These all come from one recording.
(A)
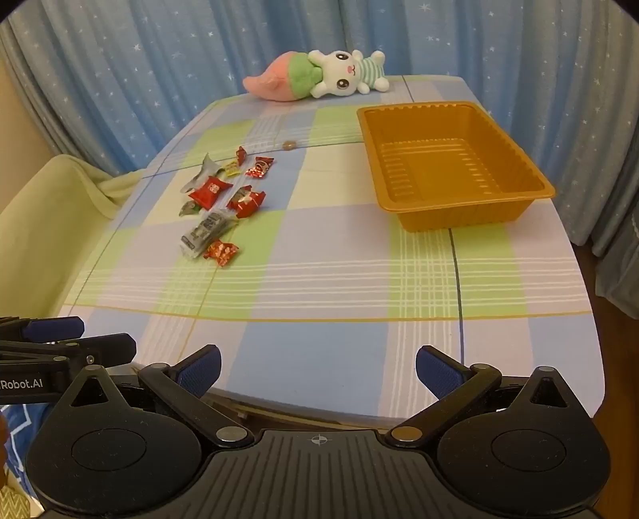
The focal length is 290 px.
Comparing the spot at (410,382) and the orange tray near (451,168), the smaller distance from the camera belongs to the spot at (410,382).
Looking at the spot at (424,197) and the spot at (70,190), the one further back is the spot at (70,190).
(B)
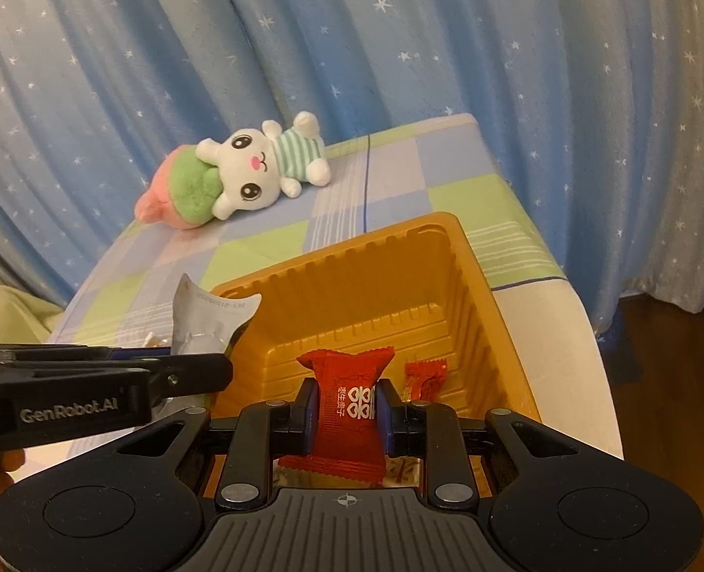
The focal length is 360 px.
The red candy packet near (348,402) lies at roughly 13.4 cm from the camera.
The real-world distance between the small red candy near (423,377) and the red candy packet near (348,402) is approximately 10.8 cm.
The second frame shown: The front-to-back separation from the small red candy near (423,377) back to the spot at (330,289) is 6.3 cm.
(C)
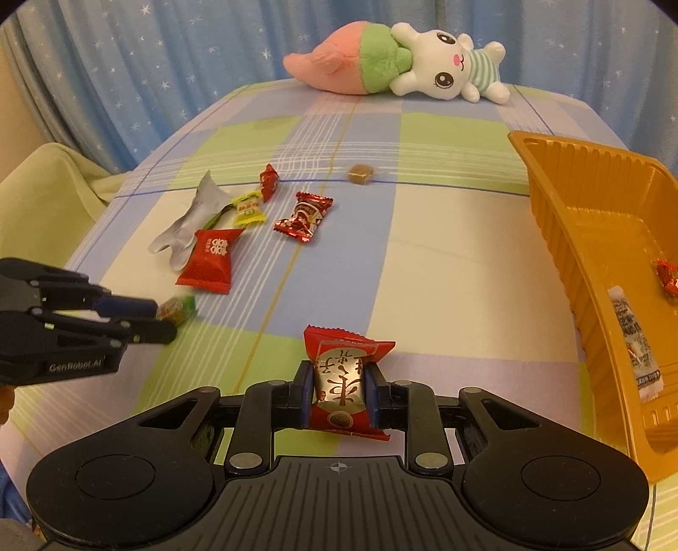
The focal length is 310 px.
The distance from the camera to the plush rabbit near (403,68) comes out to 38.3 cm.
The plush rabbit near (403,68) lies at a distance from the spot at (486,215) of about 30.2 cm.
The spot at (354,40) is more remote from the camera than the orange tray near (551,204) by 19.5 cm.
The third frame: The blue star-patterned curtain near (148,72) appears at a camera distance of 64.0 cm.
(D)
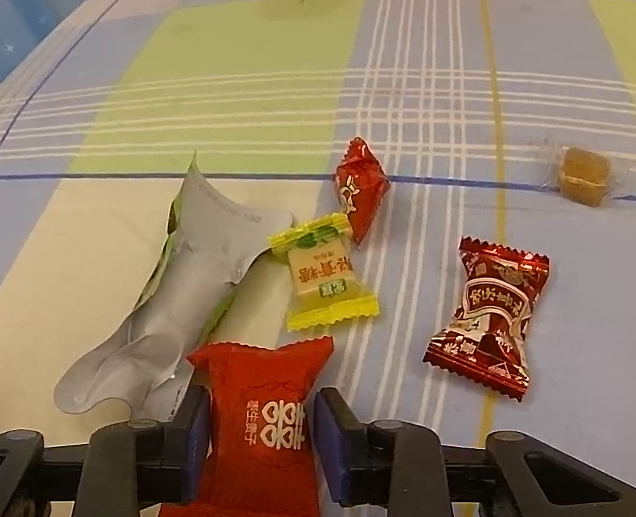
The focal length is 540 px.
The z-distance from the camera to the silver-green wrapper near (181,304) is 18.6 cm.
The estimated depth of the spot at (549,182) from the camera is 21.4 cm.
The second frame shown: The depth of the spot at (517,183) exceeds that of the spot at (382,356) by 59.7 cm.
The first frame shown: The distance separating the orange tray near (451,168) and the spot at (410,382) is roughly 32.7 cm.
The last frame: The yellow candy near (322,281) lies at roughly 19.3 cm from the camera.
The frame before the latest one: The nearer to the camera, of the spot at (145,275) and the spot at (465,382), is the spot at (465,382).
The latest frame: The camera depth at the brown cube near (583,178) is 20.2 cm.
